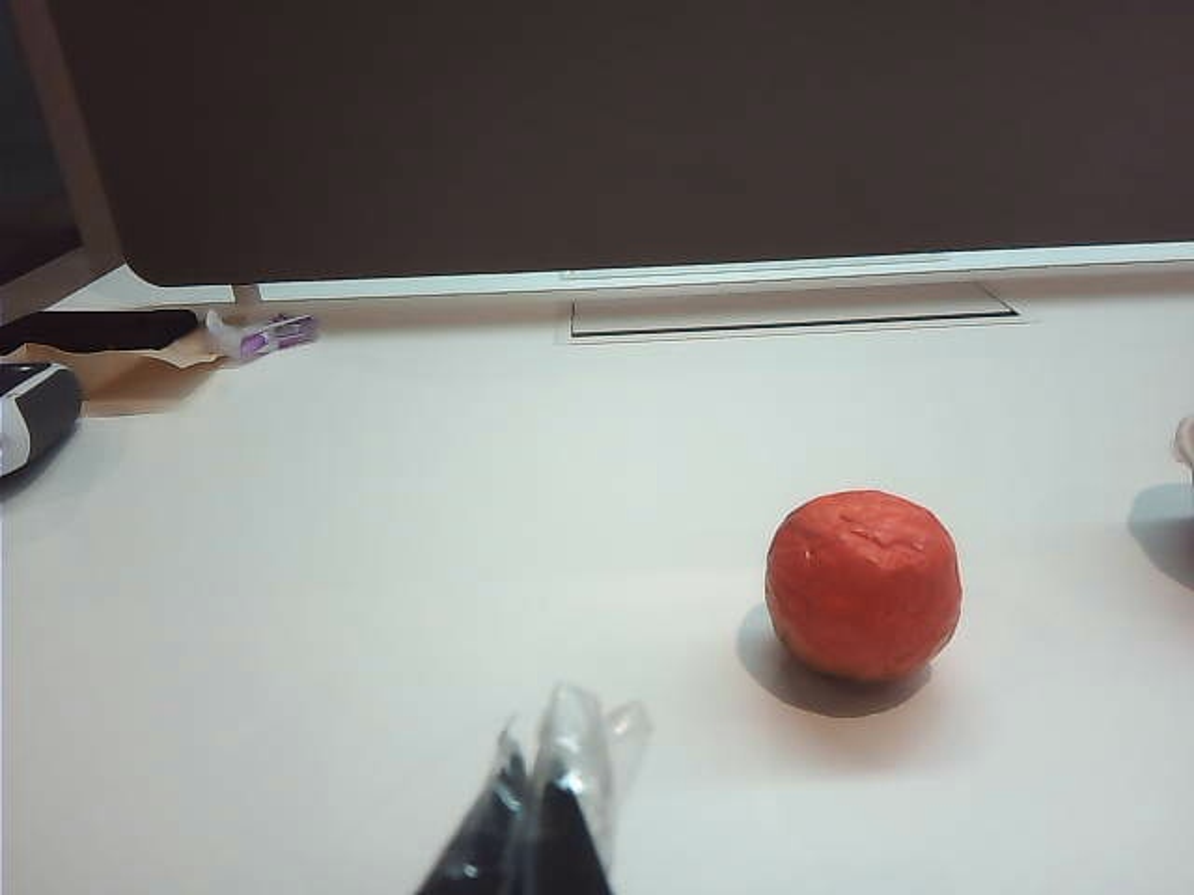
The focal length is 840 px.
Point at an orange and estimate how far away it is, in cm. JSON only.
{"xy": [862, 584], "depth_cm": 29.9}
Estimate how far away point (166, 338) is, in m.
0.703
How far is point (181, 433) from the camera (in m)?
0.575
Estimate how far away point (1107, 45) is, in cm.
71.8
